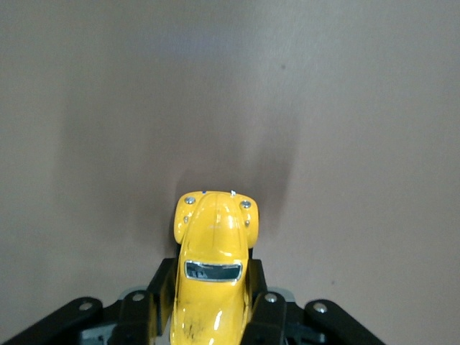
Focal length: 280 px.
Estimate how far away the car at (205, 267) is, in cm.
14.0
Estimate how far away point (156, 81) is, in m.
0.16
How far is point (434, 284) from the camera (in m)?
0.18
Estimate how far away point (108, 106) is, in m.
0.16
